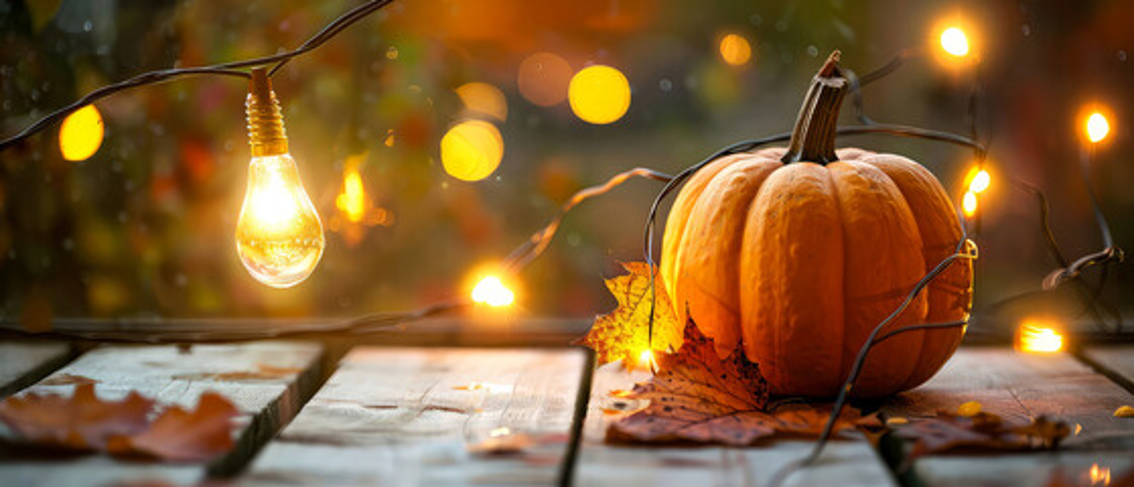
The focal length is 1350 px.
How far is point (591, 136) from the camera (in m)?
0.904
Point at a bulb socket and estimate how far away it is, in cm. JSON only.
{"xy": [264, 116], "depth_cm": 68.8}
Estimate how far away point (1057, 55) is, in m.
0.864
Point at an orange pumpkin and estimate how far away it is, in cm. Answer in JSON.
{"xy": [816, 256], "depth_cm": 66.8}
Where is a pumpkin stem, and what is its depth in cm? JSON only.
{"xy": [818, 116], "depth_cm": 70.6}
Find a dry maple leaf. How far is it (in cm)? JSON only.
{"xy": [713, 402], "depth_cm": 67.0}
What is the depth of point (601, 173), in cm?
91.1
